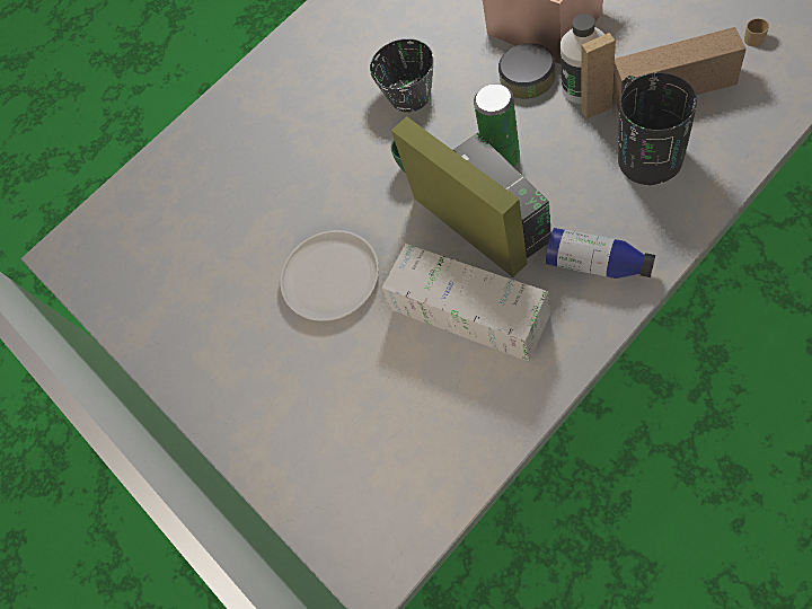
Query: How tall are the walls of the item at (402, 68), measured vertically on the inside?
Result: 6.5 centimeters
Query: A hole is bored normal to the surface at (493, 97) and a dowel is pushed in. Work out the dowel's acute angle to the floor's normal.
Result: 0°
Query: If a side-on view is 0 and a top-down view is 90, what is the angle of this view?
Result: 62°
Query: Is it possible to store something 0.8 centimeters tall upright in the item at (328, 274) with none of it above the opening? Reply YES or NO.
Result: YES
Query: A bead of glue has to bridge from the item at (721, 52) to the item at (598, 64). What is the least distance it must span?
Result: 0.7 centimeters
